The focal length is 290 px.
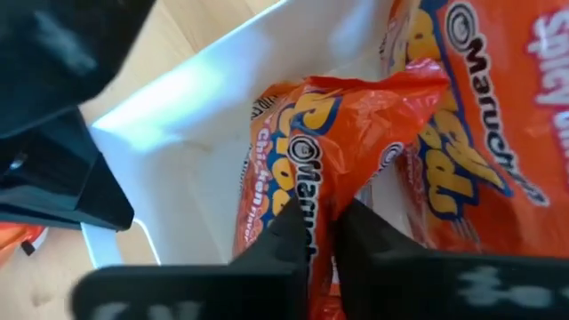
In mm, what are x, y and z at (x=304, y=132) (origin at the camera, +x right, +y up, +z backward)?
(6, 8, -85)

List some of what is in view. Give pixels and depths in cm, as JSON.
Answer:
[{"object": "orange packet", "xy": [333, 181], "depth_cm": 8.4}]

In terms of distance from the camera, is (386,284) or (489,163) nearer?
(386,284)

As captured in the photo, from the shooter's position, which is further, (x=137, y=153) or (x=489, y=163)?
(x=137, y=153)

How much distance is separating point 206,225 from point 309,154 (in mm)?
138

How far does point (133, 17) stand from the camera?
53 millimetres

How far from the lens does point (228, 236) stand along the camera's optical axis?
197mm

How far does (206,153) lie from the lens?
0.648 ft

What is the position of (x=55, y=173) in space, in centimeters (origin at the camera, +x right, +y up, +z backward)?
(-8.4, -0.5, -10.6)

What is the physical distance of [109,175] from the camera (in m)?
0.134

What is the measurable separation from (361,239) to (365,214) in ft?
0.051

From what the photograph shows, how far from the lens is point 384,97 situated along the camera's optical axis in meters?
0.084

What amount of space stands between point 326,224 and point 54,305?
0.266 m

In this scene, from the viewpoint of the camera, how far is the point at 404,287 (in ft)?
0.144

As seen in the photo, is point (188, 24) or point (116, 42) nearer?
point (116, 42)

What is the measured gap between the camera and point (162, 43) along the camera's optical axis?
7.90 inches

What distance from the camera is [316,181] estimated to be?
0.084 metres
